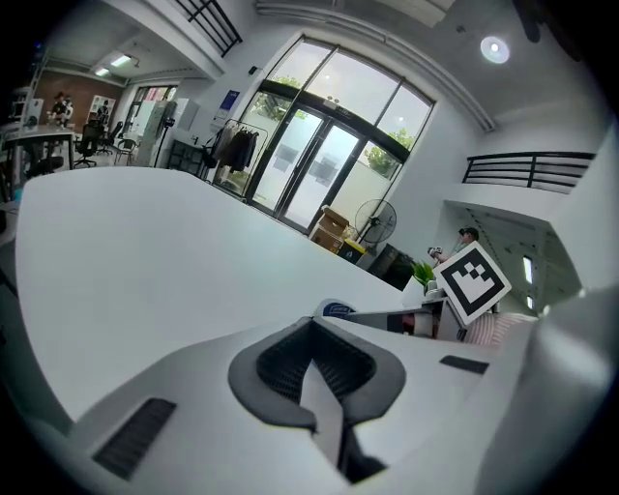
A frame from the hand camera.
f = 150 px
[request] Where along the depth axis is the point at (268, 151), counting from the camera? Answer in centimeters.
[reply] About 258.8 centimeters.
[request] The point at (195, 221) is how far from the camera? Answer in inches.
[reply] Roughly 10.8 inches from the viewpoint.
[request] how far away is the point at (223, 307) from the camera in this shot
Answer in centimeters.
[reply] I'd say 16.7 centimeters.
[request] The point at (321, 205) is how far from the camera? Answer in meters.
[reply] 2.922 meters.
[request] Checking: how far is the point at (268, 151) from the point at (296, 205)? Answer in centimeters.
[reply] They're about 126.6 centimeters apart.
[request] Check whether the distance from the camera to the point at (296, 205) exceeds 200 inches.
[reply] No
